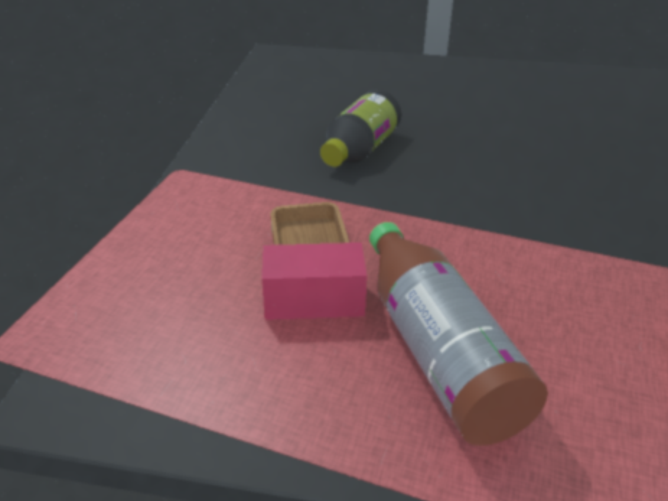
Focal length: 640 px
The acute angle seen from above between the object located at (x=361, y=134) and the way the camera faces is 29°.
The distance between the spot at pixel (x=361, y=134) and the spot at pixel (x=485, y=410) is 38.8 cm.
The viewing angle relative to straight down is 51°.
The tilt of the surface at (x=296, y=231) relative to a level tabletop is 0°.
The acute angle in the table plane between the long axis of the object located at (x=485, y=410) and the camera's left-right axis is 71°.
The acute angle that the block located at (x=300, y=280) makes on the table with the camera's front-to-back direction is 86°.
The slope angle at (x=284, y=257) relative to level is 0°.
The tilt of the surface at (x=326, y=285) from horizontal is 89°.
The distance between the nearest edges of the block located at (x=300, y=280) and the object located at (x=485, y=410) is 0.9 cm.
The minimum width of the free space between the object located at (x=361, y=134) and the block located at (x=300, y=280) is 17.9 cm.
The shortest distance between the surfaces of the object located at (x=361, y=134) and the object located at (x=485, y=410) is 15.4 cm.
